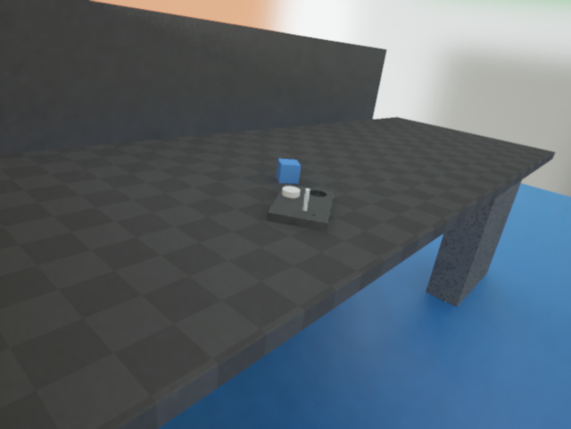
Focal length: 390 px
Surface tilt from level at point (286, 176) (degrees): 90
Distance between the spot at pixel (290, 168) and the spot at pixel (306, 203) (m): 0.168
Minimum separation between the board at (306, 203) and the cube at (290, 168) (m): 0.042
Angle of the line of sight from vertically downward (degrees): 67
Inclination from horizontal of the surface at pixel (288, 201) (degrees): 1
